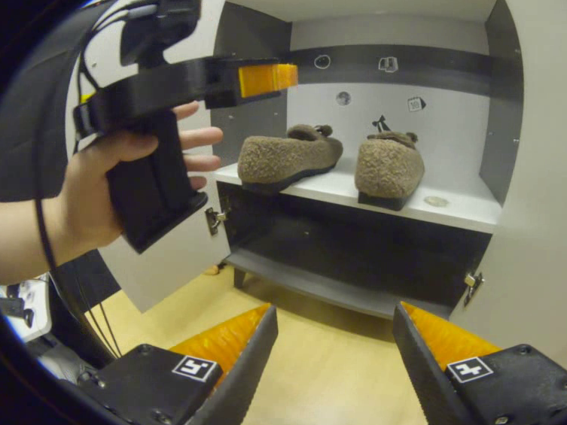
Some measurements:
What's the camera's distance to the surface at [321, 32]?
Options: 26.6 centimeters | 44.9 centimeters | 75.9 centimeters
44.9 centimeters
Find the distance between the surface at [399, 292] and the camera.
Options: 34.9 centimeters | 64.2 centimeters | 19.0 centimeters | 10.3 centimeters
34.9 centimeters
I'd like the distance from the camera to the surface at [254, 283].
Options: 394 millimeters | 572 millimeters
572 millimeters
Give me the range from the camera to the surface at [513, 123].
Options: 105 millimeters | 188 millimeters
188 millimeters
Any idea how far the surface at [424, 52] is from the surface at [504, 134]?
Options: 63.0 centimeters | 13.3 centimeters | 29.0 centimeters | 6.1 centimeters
29.0 centimeters
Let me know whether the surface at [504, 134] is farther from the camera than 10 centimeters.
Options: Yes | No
Yes
